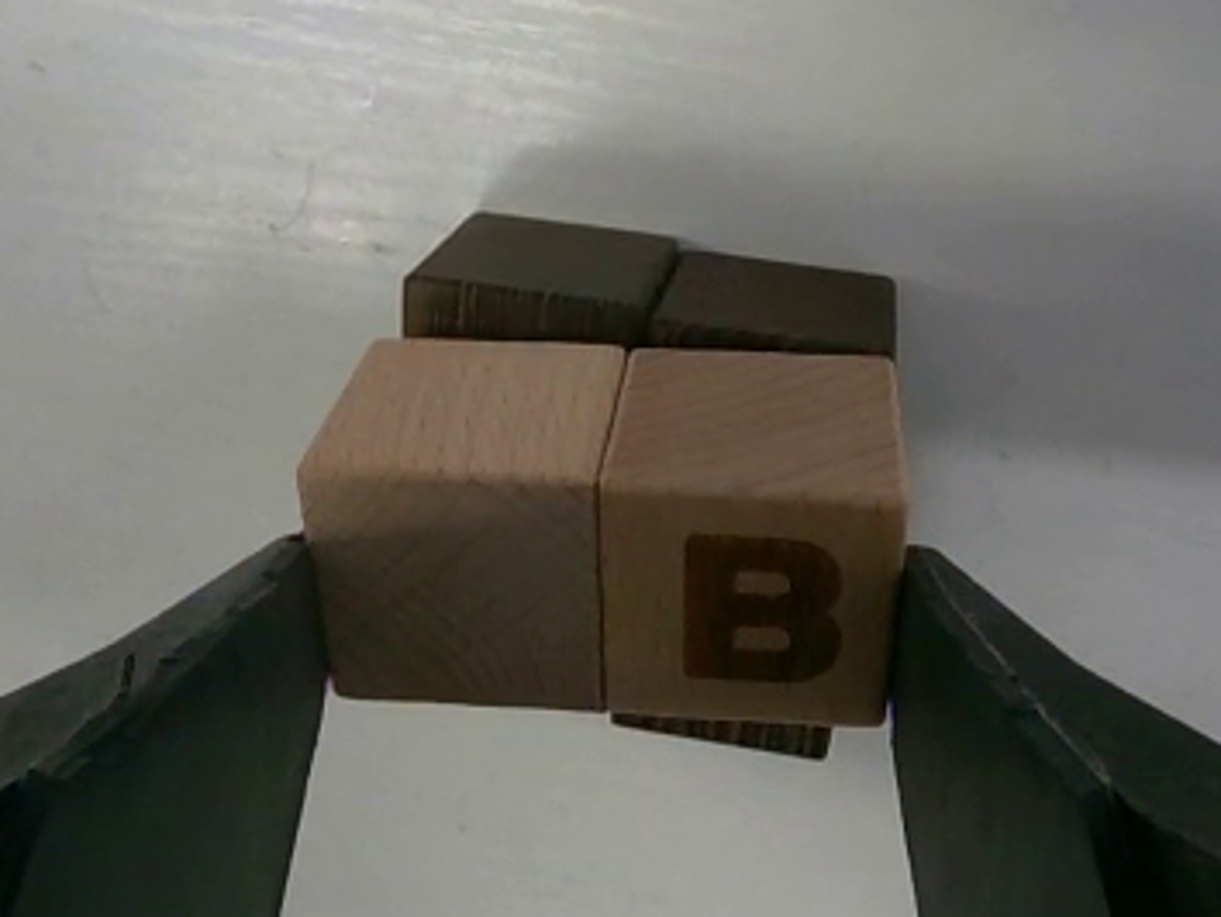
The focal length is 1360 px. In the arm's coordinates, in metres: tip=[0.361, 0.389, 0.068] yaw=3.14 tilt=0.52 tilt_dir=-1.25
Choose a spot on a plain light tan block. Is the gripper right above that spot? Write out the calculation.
Plain light tan block: pixel (463, 522)
Where the gripper would land: (607, 578)
Offset right in the image ~ -0.013 m
Offset up in the image ~ 0.010 m
Image right, in the arm's axes = (cos(yaw), sin(yaw)) = (cos(3.14), sin(3.14)) = (-1.000, 0.002)
Image up, in the arm's axes = (-sin(yaw), cos(yaw)) = (-0.002, -1.000)
Move = offset right * image right + offset up * image up = -0.013 * (-1.000, 0.002) + 0.010 * (-0.002, -1.000) = (0.013, -0.010) m
Goal = tip + move = (0.361, 0.389) + (0.013, -0.010) = (0.374, 0.379) m
Distance to move = sqrt(0.013**2 + (-0.010)**2) = 0.016 m
Lined up (within 0.02 m)? 0.016 < 0.02, so yes
